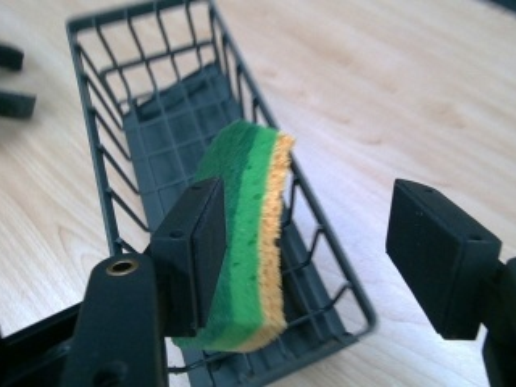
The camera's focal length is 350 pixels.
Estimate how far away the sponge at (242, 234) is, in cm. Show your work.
Actual size ≈ 9.3 cm
Edges: (227, 350), (258, 125)
Apparent size = √((258 − 227)² + (350 − 125)²) = 227 px
Depth = focal length × actual size ÷ apparent size = 350 × 9.3 ÷ 227 = 14.3 cm
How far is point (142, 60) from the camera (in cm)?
25.8
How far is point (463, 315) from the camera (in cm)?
7.6
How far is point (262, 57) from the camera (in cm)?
34.3
